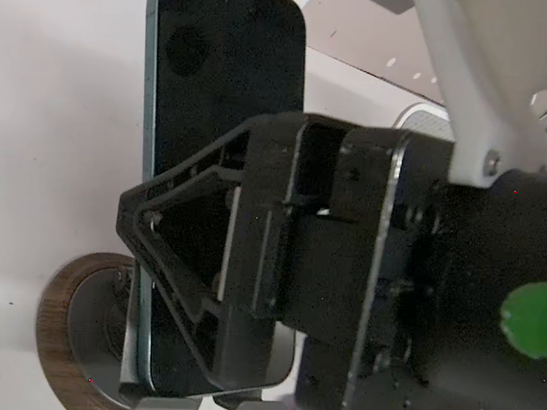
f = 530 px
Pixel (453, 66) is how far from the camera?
0.155 m.
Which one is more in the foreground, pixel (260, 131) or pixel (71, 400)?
Pixel (260, 131).
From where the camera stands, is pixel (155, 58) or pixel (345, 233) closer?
Pixel (345, 233).
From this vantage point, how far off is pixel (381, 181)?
0.127 m.
